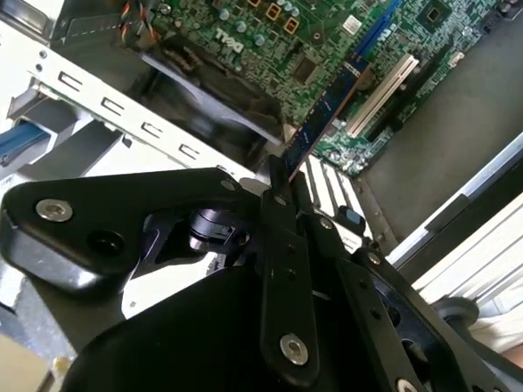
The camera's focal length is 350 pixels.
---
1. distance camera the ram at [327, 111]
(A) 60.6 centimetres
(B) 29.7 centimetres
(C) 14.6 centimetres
C
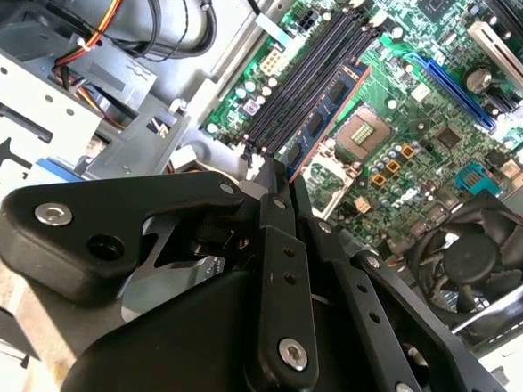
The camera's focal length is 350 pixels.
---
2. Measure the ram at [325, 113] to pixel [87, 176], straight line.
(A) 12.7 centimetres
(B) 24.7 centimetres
A
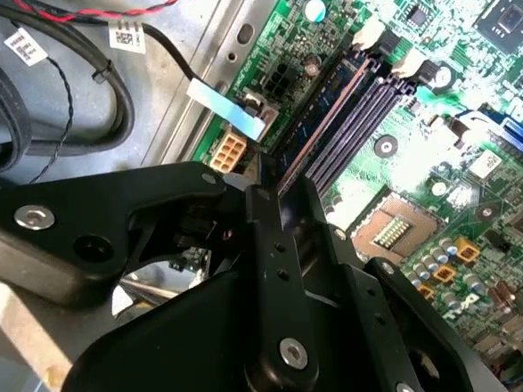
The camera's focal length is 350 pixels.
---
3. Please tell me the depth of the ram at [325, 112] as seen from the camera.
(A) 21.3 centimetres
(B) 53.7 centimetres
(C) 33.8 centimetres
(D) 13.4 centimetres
D
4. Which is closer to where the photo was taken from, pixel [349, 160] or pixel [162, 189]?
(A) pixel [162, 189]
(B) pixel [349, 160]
A
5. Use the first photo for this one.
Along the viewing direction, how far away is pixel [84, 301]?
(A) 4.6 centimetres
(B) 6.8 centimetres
B
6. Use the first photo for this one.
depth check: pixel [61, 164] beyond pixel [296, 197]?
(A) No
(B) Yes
B
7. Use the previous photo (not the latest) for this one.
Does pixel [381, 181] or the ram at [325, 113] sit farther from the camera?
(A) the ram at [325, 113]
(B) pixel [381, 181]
B
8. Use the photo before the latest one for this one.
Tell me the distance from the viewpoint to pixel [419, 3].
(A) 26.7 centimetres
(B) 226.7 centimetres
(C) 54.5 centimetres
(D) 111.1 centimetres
A
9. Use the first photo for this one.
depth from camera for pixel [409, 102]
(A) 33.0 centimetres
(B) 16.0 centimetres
A
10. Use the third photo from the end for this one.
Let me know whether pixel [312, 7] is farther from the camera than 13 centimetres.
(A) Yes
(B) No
A
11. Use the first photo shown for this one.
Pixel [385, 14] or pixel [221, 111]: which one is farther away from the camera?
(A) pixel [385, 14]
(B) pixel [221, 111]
A
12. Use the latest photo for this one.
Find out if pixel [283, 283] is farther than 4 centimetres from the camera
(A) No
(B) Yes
B
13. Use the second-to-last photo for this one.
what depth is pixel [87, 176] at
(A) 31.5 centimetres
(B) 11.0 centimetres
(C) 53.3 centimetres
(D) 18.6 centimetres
D
